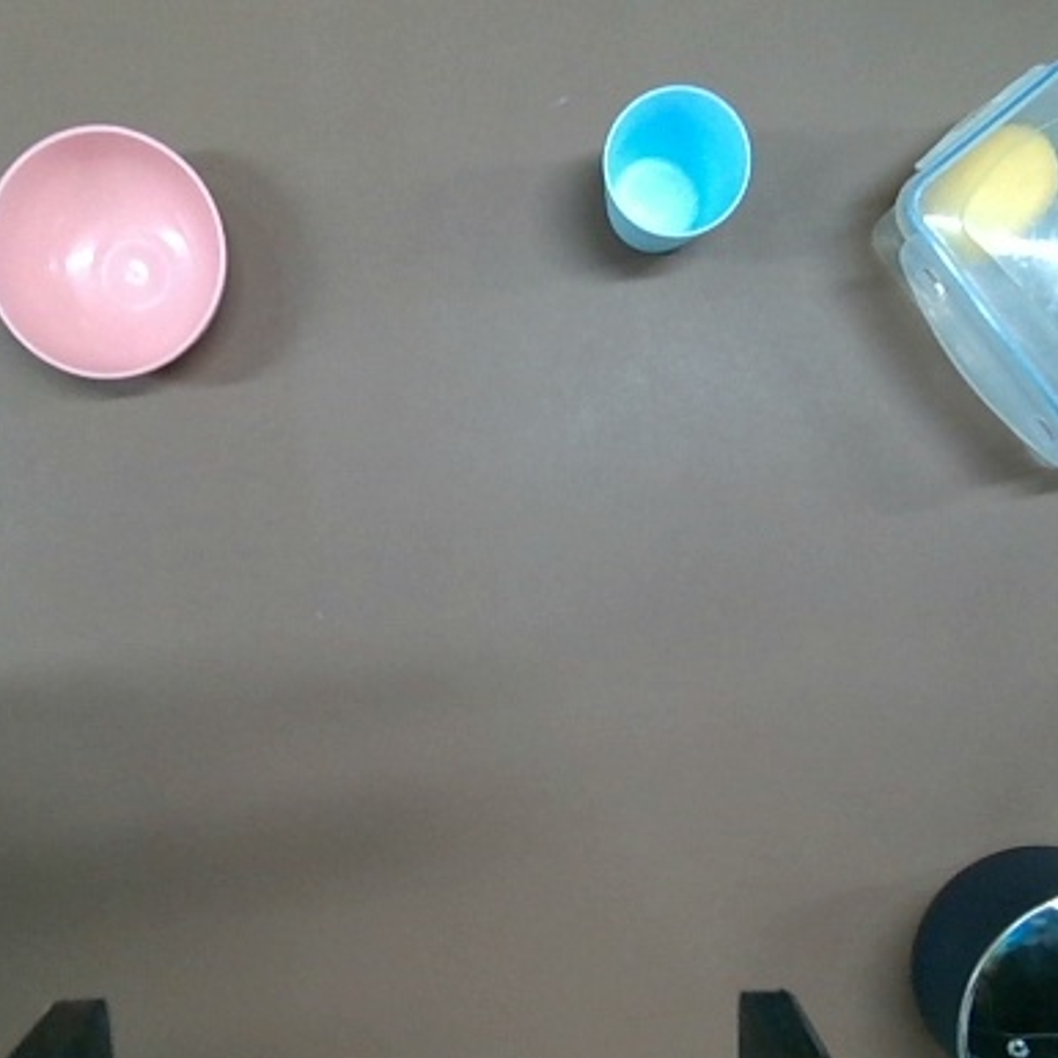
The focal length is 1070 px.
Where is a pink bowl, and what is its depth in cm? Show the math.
Position in the image: (100, 229)
Edge pixels: (15, 163), (193, 342)
Apparent span = √((193 - 15)² + (342 - 163)²) = 252 px
True span ≈ 13.2 cm
Depth = focal length × true span / apparent span = 1070 × 13.2 / 252 = 56.0 cm
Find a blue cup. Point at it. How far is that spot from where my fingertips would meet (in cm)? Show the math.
Where the fingertips would meet: at (431, 1007), depth ≈ 16.4 cm
Blue cup: at (674, 147), depth ≈ 59.9 cm
Ahead = object depth - fingertip depth = 59.9 - 16.4 = 43.5 cm
Right of the fingertips ≈ 10.9 cm
Down from the fingertips ≈ -32.8 cm
Total distance = √(ahead² + right² + down²) = √(43.5² + 10.9² + (-32.8)²) = 55.6 cm
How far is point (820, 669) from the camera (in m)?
0.657
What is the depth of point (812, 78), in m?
0.617
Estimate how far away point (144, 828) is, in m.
0.670
